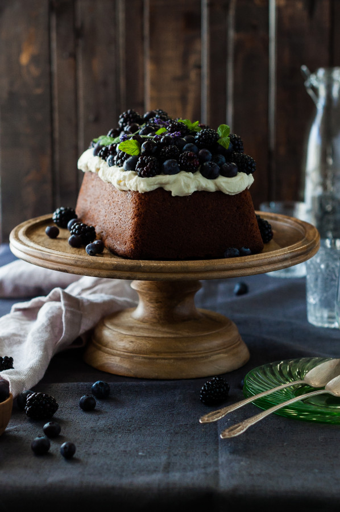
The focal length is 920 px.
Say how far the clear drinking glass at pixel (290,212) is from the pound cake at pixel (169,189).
42.1 centimetres

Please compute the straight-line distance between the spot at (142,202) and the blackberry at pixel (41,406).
20.8 centimetres

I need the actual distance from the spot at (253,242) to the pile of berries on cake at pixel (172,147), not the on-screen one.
11.9 centimetres

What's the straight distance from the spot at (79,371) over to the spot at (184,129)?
24.5 centimetres

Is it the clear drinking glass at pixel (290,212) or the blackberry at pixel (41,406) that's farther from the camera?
The clear drinking glass

